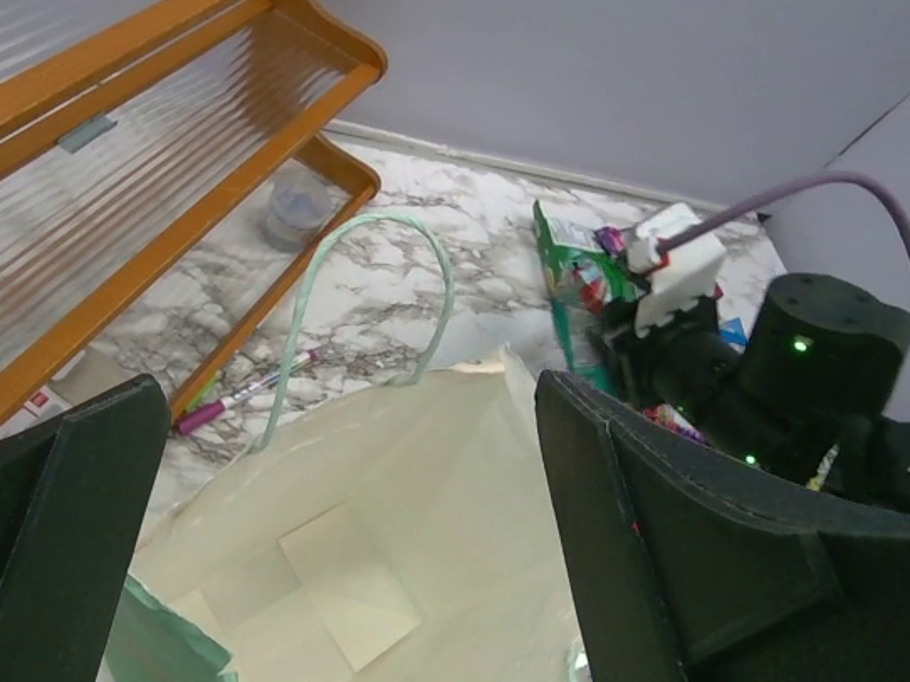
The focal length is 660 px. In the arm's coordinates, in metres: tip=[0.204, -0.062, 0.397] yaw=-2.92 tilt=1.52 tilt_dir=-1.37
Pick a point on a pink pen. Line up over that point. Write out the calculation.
Pink pen: at (251, 392)
Where the gripper would land: (201, 656)
Gap right in the image ~ 0.013 m
Gap up in the image ~ 0.205 m
Image right, in the arm's axes = (cos(yaw), sin(yaw)) = (cos(-2.92), sin(-2.92)) = (-0.976, -0.220)
Image up, in the arm's axes = (-sin(yaw), cos(yaw)) = (0.220, -0.976)
Move = gap right * image right + gap up * image up = 0.013 * (-0.976, -0.220) + 0.205 * (0.220, -0.976) = (0.032, -0.203) m
Goal = tip + move = (0.204, -0.062) + (0.032, -0.203) = (0.236, -0.265) m
Distance to move = sqrt(0.032**2 + (-0.203)**2) = 0.206 m
Lined up already (within 0.02 m)? 0.206 >= 0.02, so no
